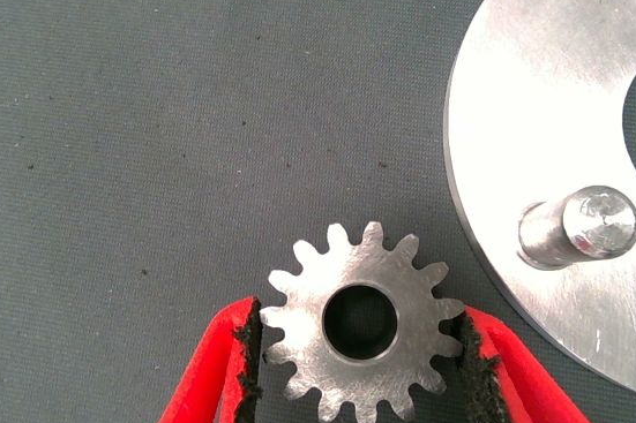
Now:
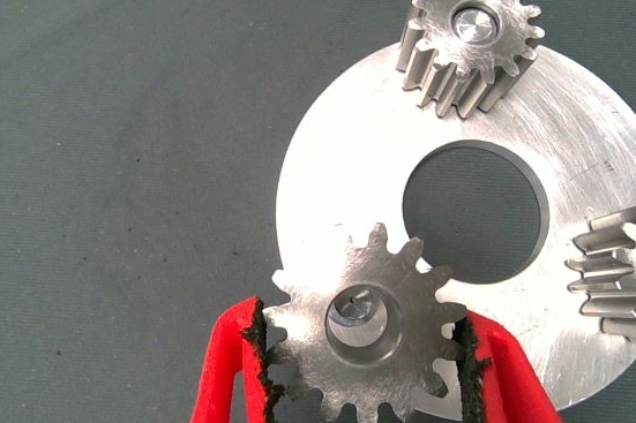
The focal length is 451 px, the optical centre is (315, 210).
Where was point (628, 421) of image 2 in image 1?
out of view
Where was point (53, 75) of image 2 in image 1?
out of view
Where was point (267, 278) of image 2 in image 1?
[423, 200]
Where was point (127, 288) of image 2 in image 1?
[237, 198]
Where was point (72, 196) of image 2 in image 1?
[170, 75]
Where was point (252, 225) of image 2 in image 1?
[406, 130]
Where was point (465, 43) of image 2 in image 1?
out of view
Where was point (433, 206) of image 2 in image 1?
out of view
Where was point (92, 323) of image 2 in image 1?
[189, 238]
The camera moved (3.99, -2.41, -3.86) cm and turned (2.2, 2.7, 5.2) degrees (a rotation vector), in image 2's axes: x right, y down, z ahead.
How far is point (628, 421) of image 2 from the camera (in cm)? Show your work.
In image 1: out of view, so can't triangulate
Estimated depth: about 14.7 cm
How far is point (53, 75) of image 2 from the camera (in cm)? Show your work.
In image 1: out of view, so can't triangulate
Estimated depth: about 17.5 cm
